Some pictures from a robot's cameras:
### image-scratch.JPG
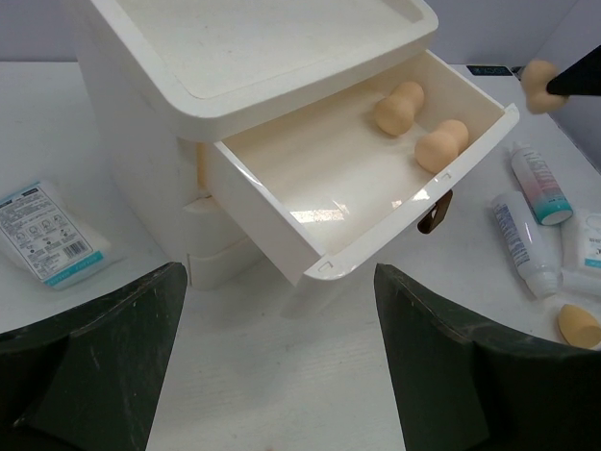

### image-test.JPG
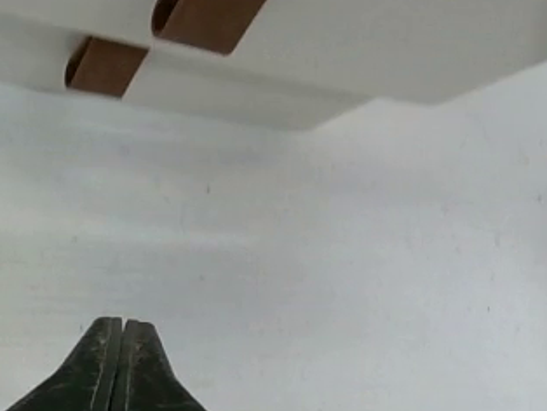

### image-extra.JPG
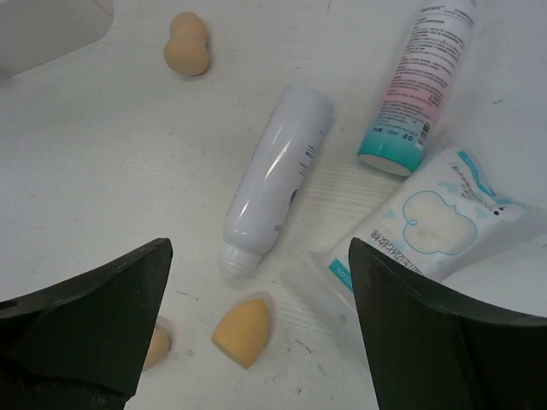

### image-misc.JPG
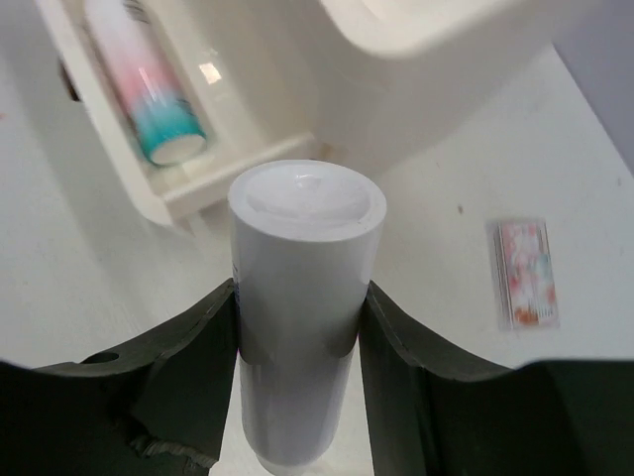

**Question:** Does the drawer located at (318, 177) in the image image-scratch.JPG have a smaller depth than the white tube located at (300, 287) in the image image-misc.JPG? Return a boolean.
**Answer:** false

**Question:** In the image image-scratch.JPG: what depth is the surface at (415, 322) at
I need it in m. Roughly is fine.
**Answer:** approx. 0.10 metres

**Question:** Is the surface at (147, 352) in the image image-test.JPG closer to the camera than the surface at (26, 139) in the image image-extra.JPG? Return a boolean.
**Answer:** true

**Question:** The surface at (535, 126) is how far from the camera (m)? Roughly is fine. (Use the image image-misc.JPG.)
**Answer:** approx. 0.44 metres

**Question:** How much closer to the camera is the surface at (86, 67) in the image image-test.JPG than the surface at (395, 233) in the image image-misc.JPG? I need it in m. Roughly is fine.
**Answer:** 0.18 metres

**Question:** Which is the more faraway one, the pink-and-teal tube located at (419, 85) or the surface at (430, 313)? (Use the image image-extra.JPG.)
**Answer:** the pink-and-teal tube located at (419, 85)

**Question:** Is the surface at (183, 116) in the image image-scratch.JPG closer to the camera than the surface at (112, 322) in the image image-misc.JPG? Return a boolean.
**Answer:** true

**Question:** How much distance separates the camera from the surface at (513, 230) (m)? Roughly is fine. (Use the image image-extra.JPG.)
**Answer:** approx. 0.21 metres

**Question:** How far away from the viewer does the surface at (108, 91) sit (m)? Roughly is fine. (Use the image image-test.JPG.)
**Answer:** approx. 0.24 metres

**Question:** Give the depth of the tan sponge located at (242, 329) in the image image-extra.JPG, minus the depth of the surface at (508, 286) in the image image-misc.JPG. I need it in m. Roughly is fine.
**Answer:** -0.16 metres

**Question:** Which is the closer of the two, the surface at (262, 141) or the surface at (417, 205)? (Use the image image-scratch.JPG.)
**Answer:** the surface at (417, 205)

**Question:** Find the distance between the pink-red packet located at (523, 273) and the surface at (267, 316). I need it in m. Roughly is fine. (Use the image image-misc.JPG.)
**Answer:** approx. 0.38 metres

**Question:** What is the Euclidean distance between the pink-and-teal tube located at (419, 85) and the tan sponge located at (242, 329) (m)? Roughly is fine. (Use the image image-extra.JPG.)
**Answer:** approx. 0.21 metres

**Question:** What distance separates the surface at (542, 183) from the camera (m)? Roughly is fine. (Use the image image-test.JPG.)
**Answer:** approx. 0.43 metres

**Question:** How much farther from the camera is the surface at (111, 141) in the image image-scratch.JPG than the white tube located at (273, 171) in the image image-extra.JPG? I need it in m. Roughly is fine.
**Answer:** 0.13 metres

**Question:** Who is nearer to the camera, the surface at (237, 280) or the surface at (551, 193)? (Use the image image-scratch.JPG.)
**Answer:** the surface at (237, 280)

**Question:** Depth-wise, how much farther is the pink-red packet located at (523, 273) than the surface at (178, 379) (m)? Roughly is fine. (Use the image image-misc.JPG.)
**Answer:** approx. 0.33 metres

